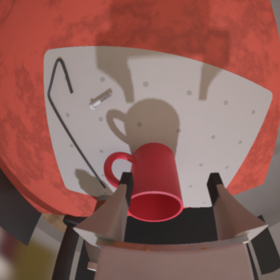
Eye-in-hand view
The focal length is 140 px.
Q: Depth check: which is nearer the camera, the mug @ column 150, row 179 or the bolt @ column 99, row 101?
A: the mug
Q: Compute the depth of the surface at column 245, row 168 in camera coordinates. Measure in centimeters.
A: 22.2cm
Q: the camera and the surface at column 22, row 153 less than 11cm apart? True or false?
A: false
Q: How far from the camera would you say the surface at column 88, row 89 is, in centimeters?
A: 17.4cm
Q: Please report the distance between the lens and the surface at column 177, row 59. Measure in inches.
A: 5.7in
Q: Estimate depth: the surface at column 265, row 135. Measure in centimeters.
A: 18.1cm
